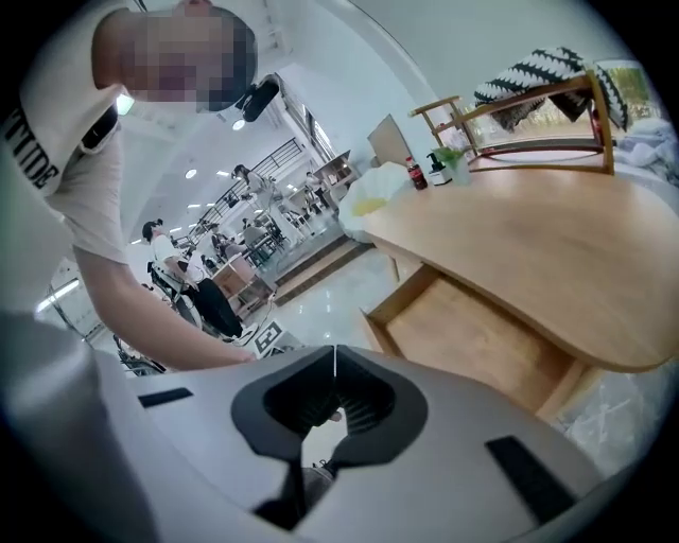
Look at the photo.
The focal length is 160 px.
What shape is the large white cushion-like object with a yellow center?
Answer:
A flower
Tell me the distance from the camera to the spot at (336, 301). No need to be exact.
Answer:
In camera coordinates, the spot at (336, 301) has a depth of 1.3 m.
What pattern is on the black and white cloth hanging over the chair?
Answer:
Zigzag stripes
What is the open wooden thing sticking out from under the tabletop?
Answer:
A drawer
